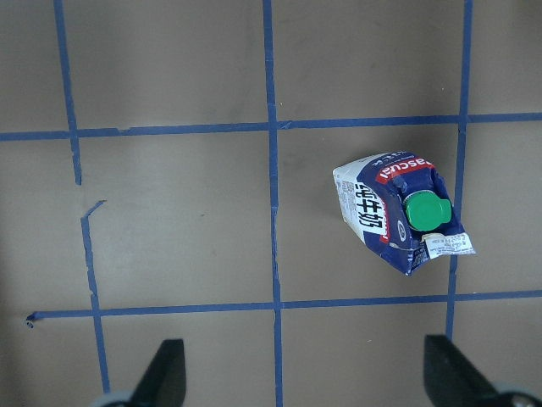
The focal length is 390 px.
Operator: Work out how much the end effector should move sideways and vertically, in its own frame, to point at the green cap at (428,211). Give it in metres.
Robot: Right 0.111 metres and up 0.034 metres.
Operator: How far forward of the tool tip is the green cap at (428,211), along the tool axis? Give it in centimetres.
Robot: Approx. 15.8 centimetres.
